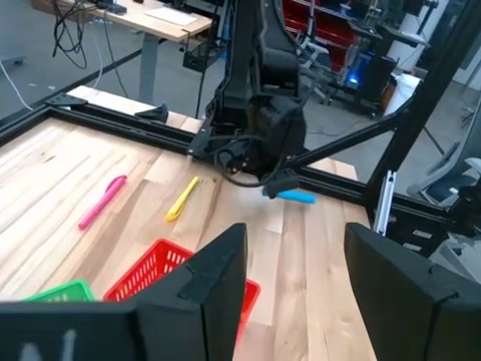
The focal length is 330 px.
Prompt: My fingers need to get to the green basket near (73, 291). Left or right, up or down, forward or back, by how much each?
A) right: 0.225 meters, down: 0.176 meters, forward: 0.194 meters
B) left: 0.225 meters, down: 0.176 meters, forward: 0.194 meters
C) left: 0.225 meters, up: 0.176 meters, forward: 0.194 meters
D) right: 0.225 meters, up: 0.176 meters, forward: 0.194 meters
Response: B

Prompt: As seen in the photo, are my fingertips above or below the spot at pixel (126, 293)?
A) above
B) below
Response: A

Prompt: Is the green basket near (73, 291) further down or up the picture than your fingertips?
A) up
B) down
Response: B

